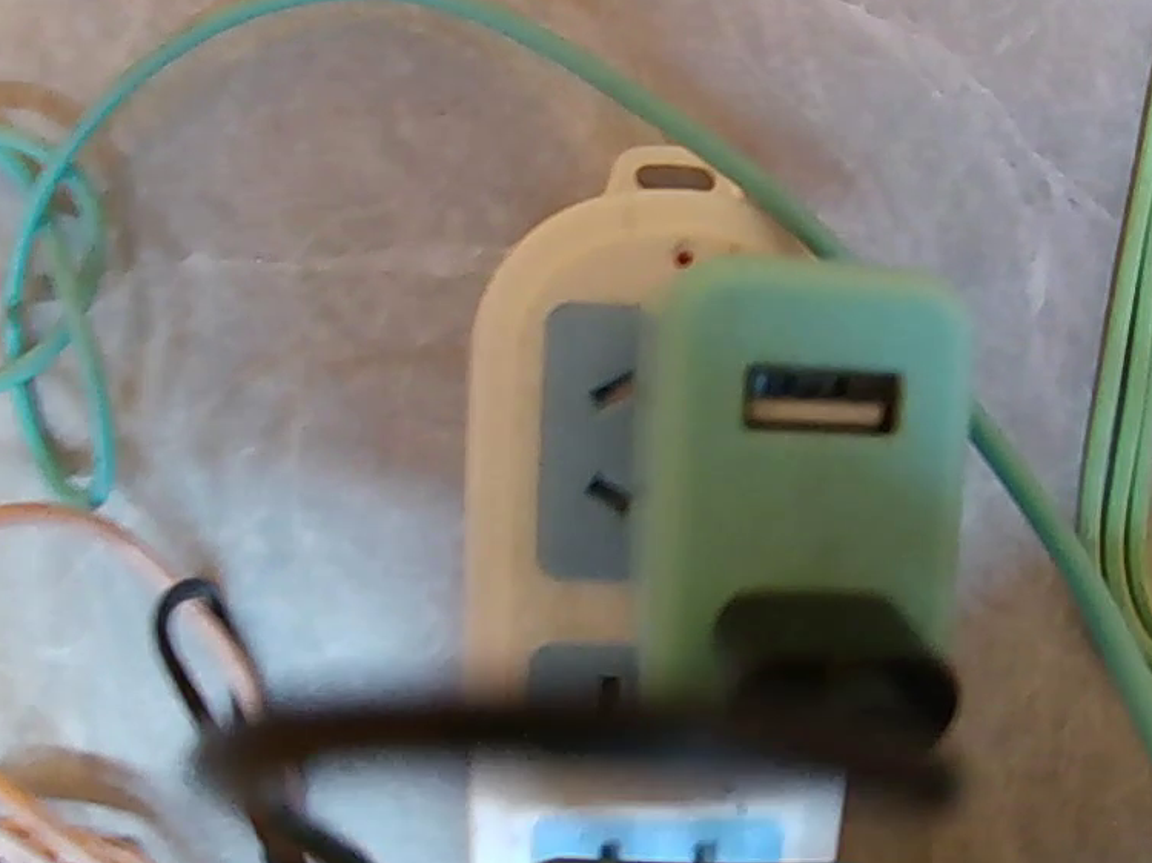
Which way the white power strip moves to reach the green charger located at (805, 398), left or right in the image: right.
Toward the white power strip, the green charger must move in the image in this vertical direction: up.
